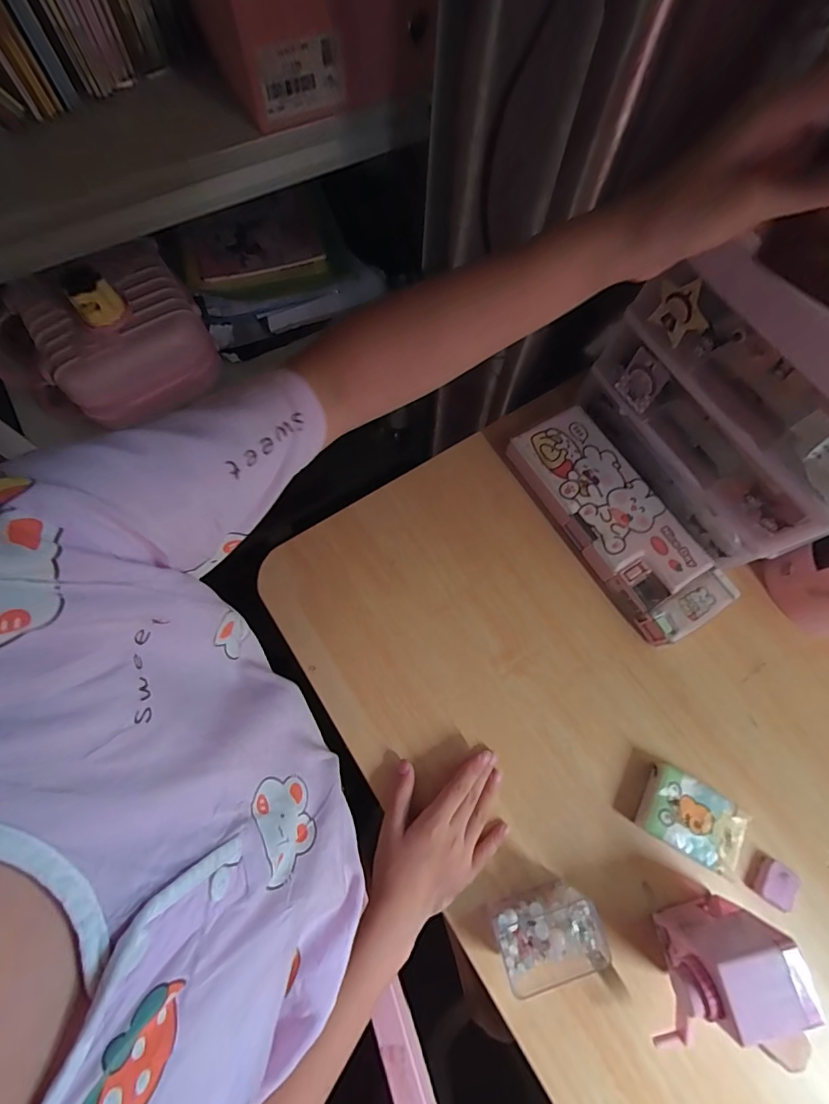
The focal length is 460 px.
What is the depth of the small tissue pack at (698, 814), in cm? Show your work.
Endpoints: (645, 789), (742, 849)
Real size ~ 9.1 cm
Size in the image = sqrt((742 - 645)**2 + (849 - 789)**2) = 114 px
Distance from the camera = focal length * real size / size in the image = 460 * 9.1 / 114 = 36.7 cm
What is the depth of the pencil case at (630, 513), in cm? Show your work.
Endpoints: (533, 427), (702, 626)
Real size ~ 25.1 cm
Size in the image = sqrt((702 - 533)**2 + (626 - 427)**2) = 261 px
Distance from the camera = focal length * real size / size in the image = 460 * 25.1 / 261 = 44.2 cm
